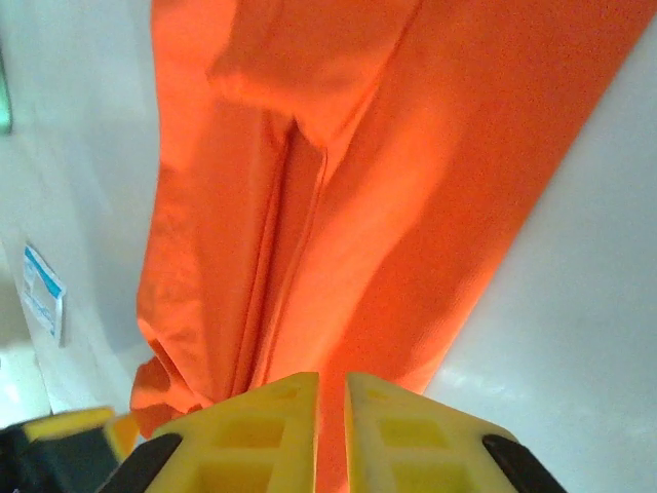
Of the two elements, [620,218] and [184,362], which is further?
[184,362]

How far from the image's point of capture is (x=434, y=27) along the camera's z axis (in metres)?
0.147

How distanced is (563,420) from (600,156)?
0.109 m

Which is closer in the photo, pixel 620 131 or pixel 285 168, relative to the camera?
pixel 620 131

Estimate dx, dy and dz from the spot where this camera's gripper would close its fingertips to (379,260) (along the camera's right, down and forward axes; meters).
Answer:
(0.023, -0.027, 0.093)

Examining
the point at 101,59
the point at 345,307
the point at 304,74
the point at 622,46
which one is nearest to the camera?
the point at 622,46

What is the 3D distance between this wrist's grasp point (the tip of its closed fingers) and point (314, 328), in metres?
0.113

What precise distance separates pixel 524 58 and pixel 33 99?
429 millimetres

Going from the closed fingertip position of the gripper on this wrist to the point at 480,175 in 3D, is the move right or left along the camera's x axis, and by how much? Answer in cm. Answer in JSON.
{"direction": "right", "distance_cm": 5.8}

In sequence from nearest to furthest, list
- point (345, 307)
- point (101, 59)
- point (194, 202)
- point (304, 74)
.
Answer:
point (304, 74) → point (345, 307) → point (194, 202) → point (101, 59)

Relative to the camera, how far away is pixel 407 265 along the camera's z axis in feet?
0.589

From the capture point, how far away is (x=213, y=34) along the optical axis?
0.206 m

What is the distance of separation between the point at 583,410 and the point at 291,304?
0.442 ft

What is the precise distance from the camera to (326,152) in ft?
0.575

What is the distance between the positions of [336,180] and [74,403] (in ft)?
1.812

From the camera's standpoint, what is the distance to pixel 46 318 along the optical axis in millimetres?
502

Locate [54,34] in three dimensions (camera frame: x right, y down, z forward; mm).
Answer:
(-223, -174, 327)

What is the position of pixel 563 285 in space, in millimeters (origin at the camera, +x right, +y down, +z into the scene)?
(92, 15, 156)

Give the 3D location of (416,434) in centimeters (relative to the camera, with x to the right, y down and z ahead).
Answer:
(1.6, 3.4, 7.3)

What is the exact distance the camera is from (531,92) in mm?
137

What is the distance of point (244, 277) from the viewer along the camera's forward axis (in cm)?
24.1

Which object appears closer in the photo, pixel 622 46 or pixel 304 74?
pixel 622 46

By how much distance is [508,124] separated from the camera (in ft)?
0.473

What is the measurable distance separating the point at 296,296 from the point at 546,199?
11.8 centimetres

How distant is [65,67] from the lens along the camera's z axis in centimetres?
33.1

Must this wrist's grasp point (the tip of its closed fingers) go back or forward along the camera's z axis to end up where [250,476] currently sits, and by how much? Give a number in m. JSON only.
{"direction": "back", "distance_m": 0.034}

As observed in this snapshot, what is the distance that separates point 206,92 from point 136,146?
10.8cm
